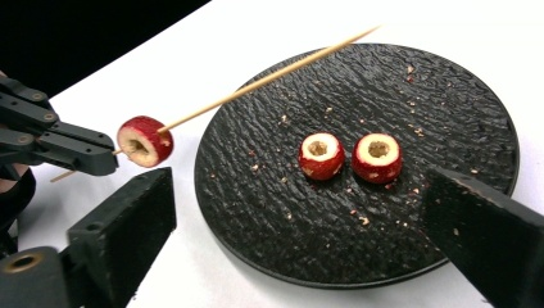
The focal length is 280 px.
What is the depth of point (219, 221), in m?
0.18
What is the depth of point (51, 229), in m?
0.25
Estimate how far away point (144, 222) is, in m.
0.07
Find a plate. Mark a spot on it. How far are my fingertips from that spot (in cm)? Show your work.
Where the fingertips would meet: pixel (293, 170), depth ≈ 11.2 cm
Plate: pixel (269, 212), depth ≈ 18.1 cm
Ahead = object depth - fingertip depth = 18.1 - 11.2 = 6.9 cm
Right of the fingertips ≈ -1.0 cm
Down from the fingertips ≈ 3.1 cm
Distance = sqrt(ahead^2 + right^2 + down^2) = sqrt(6.9^2 + (-1.0)^2 + 3.1^2) = 7.6 cm
